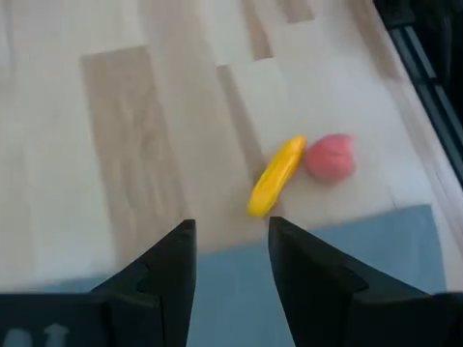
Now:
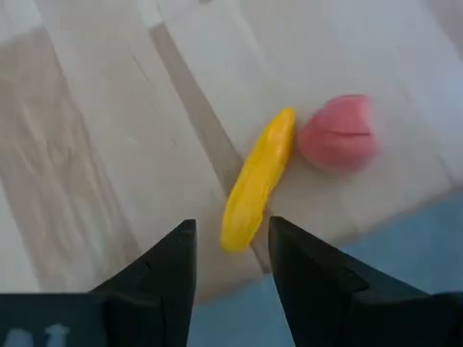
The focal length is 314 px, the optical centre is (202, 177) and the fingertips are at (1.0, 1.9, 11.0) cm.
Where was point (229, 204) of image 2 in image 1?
[255, 190]
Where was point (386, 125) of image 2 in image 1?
[360, 155]
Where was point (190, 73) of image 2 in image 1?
[240, 101]
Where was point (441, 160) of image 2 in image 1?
[389, 186]
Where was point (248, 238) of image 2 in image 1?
[265, 211]
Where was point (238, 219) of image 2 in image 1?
[259, 200]
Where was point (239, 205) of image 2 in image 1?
[260, 192]
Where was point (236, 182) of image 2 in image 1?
[260, 177]
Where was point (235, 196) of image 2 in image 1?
[259, 186]
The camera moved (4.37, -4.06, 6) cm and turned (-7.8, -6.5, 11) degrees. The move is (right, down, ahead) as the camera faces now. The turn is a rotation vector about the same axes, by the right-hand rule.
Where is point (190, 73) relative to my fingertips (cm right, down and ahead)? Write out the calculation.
Match in image 1: (240, 101)
Lens distortion: small
Corrected for the turn = (240, 101) rotated by (7.8, 6.5, -11) degrees = (259, 42)
Disparity in x = 259 - 190 = 69 px
Pixels from centre = 259 - 202 = 57 px
Depth = (focal length * move right - pixels from centre * move ahead) / disparity = (314 * 4.37 - 57 * 6) / 69 = (1372.18 - 342) / 69 = 1030.18 / 69 = 14.9 cm
Right of the camera = (x - centre x) * depth / focal length = (190 - 202) * 14.9 / 314 = -0.6 cm
Down from the camera = (y - centre y) * depth / focal length = (73 - 177) * 14.9 / 314 = -4.9 cm
From the fingertips = (right, down, depth) - fingertips = (-0.6, -4.9, 14.9) - (1.0, 1.9, 11.0) = (-1.6, -6.8, 3.9) cm
Is that point where the fingertips would close? no
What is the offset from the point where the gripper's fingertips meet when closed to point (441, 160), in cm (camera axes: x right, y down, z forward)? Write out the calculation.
Match in image 1: (389, 186)
Lens distortion: small
Corrected for the turn = (389, 186) rotated by (7.8, 6.5, -11) degrees = (438, 99)
Disparity in y = 99 - 160 = -61 px
Pixels from centre = 99 - 177 = -78 px
Depth = (focal length * move down - pixels from centre * move ahead) / disparity = (314 * (-4.06) - (-78) * 6) / (-61) = (-1274.84 - (-468)) / (-61) = -806.84 / (-61) = 13.2 cm
Right of the camera = (x - centre x) * depth / focal length = (441 - 202) * 13.2 / 314 = 10.0 cm
Down from the camera = (y - centre y) * depth / focal length = (160 - 177) * 13.2 / 314 = -0.7 cm
From the fingertips = (right, down, depth) - fingertips = (10.0, -0.7, 13.2) - (1.0, 1.9, 11.0) = (9.0, -2.6, 2.2) cm
Is that point where the fingertips would close? no
